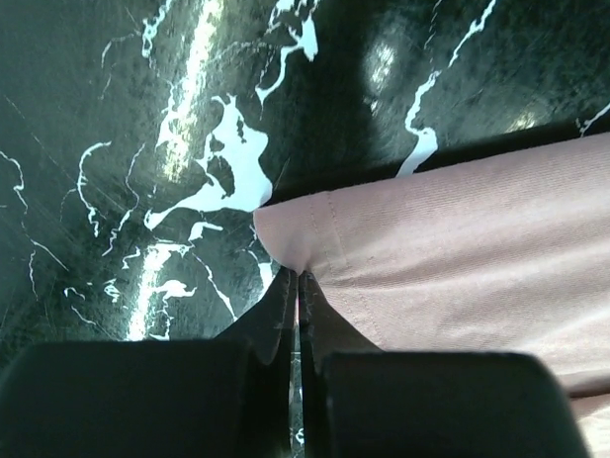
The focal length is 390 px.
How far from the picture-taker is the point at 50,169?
12.7 centimetres

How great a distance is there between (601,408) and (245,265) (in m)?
0.178

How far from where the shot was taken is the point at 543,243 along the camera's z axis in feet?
0.436

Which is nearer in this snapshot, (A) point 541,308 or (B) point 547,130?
(B) point 547,130

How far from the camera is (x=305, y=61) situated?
0.106 m

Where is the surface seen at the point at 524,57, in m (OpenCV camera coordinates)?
(0.060, -0.047, 0.105)

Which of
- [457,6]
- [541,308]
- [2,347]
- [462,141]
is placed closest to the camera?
[457,6]

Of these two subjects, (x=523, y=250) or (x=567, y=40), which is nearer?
(x=567, y=40)

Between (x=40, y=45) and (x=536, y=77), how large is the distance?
0.455 ft

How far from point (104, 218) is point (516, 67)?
14.1cm

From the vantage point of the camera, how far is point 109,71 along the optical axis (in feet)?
0.357

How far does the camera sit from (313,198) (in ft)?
0.427

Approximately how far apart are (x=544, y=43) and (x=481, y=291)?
0.087 metres

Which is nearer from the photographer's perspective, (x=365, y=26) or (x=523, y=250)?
(x=365, y=26)

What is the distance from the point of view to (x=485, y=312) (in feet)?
0.507

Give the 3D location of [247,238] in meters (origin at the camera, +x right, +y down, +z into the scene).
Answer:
(-0.021, 0.004, 0.143)

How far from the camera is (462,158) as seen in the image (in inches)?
4.84

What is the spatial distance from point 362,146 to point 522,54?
5.0 cm

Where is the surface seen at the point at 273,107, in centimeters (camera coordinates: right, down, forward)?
(-0.9, -3.6, 11.4)

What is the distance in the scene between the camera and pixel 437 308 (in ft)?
0.511

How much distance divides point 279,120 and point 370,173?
34 mm

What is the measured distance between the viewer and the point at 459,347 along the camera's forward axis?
16.8cm

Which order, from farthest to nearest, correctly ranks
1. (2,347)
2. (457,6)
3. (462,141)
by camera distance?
(2,347), (462,141), (457,6)
